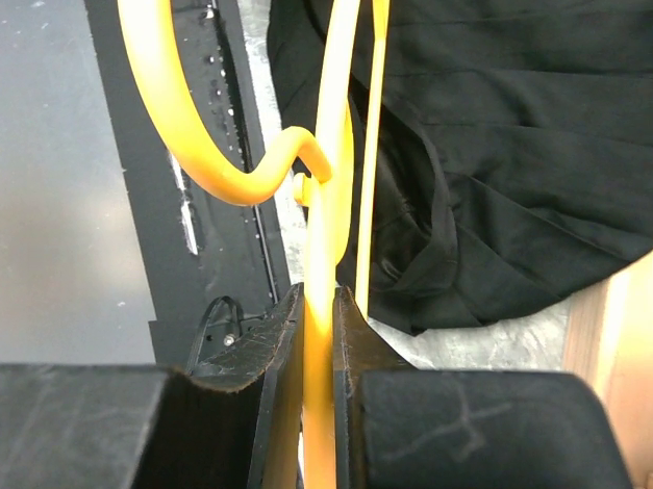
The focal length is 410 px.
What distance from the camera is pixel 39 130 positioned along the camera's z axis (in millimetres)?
395

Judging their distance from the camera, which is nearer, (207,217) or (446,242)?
(446,242)

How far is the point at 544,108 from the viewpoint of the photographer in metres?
0.327

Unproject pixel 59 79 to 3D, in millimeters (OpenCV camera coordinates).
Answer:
(-256, -159, 394)

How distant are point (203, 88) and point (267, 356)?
1.211 feet

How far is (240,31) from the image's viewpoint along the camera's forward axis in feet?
1.290

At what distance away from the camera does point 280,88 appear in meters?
0.365

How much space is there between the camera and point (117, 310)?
0.397 m

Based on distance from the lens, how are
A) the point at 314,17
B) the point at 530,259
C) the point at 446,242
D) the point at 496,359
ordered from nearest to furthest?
the point at 446,242 < the point at 314,17 < the point at 530,259 < the point at 496,359

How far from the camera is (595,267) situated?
0.326 m

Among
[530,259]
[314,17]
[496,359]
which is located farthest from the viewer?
[496,359]

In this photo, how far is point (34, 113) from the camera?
0.395 m

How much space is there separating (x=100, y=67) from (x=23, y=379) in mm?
445

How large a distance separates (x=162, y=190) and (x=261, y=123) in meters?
0.115

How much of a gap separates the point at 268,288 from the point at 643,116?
349mm

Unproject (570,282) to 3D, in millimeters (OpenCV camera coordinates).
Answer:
(203, 32, 334)

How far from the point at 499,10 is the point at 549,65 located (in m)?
0.062

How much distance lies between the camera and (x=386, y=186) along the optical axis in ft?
0.994

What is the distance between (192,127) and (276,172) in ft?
0.097

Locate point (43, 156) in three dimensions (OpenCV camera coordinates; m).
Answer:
(-0.273, -0.085, 0.396)

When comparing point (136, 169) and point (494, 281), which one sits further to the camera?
point (136, 169)

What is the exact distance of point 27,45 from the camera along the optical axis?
394 millimetres
